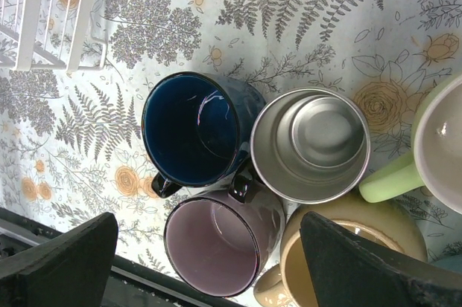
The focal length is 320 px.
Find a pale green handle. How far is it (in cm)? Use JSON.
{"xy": [394, 180], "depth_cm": 18.8}
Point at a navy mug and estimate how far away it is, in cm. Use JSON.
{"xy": [203, 107], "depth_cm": 32.0}
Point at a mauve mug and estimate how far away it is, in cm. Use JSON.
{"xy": [223, 230], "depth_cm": 33.8}
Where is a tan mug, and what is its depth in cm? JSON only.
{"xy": [379, 221], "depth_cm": 20.3}
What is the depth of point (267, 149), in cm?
24.9
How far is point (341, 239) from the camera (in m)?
0.10
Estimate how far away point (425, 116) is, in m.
0.16
